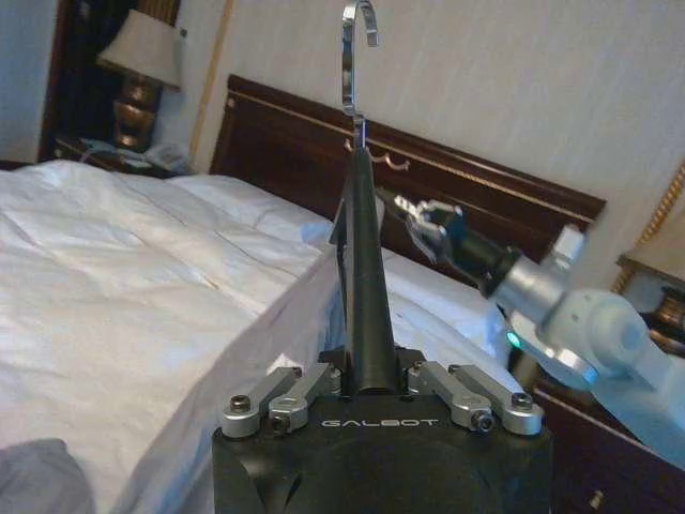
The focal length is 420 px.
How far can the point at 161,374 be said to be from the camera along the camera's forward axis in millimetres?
738

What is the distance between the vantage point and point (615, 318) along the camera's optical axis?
1.311 ft

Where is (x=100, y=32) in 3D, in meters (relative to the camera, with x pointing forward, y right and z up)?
(3.121, -1.834, 1.718)

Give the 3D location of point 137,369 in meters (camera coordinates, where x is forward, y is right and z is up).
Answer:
(0.727, -0.361, -0.187)

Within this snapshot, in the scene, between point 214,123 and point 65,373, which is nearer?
point 65,373

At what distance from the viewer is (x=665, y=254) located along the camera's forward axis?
4.327ft

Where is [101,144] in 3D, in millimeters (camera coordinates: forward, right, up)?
(2299, -1343, 651)

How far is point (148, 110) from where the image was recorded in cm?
243.4

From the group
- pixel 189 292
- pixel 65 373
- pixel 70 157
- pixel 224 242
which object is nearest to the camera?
pixel 65 373

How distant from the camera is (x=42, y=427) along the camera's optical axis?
1.814 feet

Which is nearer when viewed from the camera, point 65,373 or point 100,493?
point 100,493

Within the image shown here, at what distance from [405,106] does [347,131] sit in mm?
299

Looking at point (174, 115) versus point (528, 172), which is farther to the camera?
point (174, 115)

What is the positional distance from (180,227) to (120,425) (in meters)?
0.802

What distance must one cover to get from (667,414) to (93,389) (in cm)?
75.3

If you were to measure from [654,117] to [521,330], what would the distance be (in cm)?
159.7

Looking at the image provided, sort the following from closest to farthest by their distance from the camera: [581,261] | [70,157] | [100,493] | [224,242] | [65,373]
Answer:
[100,493], [65,373], [224,242], [581,261], [70,157]

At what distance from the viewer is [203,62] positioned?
245.0 centimetres

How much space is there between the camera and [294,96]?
7.046 feet

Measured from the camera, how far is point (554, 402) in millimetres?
1299

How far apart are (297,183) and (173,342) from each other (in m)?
1.493

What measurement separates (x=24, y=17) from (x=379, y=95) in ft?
8.755

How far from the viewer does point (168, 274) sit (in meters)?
1.068
